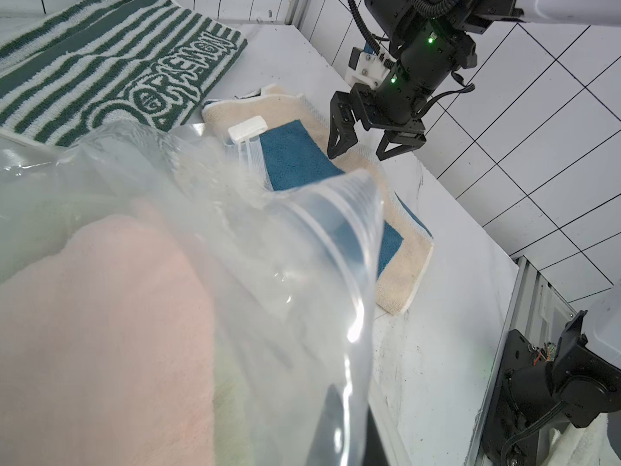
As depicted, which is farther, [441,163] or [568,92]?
[441,163]

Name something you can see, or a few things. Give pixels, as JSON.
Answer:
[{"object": "vacuum bag", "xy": [299, 255]}]

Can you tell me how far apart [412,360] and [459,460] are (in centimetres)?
10.4

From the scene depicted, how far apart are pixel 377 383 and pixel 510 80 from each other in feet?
1.664

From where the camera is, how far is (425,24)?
286mm

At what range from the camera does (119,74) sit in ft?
1.156

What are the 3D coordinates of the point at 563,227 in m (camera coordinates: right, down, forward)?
(0.474, -0.010, 0.511)

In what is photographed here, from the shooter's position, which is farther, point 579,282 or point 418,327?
point 579,282

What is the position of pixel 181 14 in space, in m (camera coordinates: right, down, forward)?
(-0.196, -0.314, 0.462)

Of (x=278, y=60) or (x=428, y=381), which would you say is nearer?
(x=428, y=381)

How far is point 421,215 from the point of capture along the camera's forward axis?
0.503m

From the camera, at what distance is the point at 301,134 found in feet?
1.481

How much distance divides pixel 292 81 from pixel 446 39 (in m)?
0.321

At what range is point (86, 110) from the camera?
0.317 meters

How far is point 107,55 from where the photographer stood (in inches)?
14.39

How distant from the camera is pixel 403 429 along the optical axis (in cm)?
30.5

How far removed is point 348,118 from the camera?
36.1cm

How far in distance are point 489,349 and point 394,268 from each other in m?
0.187
